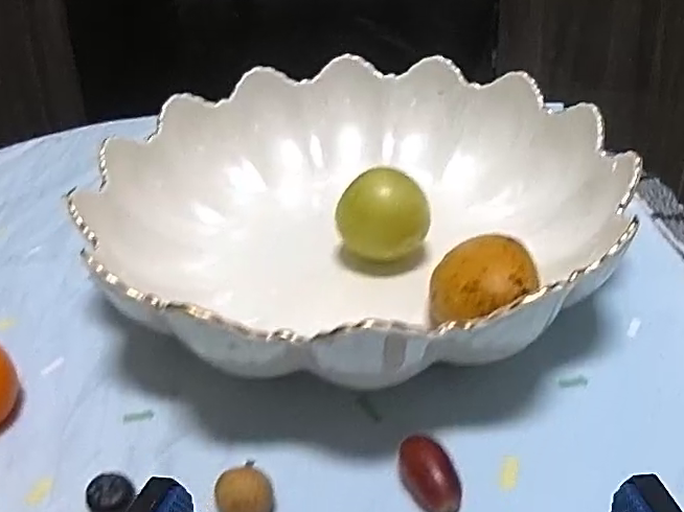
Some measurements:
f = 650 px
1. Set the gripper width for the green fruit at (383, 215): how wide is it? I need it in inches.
1.8
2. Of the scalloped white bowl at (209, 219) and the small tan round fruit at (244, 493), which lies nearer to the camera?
small tan round fruit
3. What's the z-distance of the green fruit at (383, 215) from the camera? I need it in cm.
31.4
